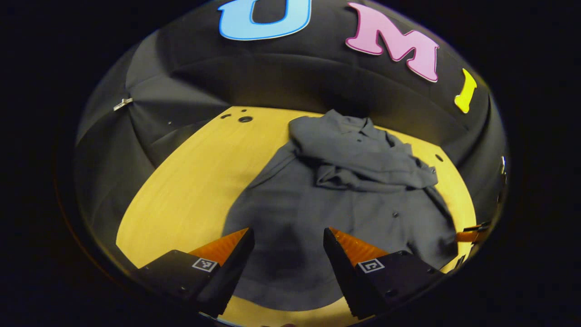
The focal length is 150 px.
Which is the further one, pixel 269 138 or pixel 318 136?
pixel 269 138

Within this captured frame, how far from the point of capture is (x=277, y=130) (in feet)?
1.401

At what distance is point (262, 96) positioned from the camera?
20.03 inches

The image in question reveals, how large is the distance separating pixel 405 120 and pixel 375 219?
52.6 centimetres

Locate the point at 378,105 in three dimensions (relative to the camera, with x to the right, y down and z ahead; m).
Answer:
(0.329, -0.262, 0.424)

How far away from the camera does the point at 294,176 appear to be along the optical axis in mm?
277

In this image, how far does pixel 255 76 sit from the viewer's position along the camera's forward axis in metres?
0.411

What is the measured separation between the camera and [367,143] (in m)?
0.408

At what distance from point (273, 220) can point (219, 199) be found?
0.106 meters

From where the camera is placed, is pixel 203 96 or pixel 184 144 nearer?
pixel 184 144

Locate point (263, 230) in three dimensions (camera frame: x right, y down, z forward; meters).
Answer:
(-0.039, 0.103, 0.190)

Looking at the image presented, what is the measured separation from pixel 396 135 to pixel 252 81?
0.642m

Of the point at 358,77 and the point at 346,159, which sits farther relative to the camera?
the point at 358,77

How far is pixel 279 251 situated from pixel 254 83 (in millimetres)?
567

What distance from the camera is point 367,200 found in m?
0.234

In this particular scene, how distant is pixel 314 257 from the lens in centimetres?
16.0

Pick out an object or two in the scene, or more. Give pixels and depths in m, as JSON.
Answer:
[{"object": "yellow wooden tabletop", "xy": [191, 181], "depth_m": 0.250}, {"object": "garment", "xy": [317, 213], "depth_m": 0.223}]

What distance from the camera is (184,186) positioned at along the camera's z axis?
238 mm
